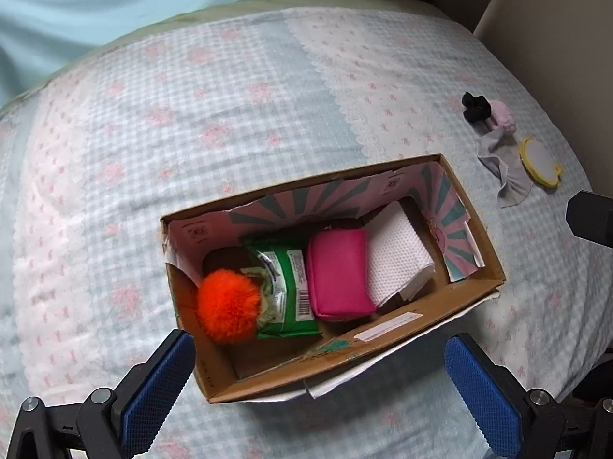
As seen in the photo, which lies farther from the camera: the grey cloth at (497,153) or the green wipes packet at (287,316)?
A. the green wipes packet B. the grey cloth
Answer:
B. the grey cloth
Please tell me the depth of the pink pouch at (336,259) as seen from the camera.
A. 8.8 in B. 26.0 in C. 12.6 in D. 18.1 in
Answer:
C. 12.6 in
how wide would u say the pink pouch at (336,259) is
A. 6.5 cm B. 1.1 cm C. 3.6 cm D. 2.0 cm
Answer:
A. 6.5 cm
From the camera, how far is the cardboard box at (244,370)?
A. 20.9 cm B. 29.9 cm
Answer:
B. 29.9 cm
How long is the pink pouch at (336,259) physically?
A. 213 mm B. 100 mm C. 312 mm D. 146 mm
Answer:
B. 100 mm
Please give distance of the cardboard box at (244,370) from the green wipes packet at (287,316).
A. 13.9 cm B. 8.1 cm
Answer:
B. 8.1 cm
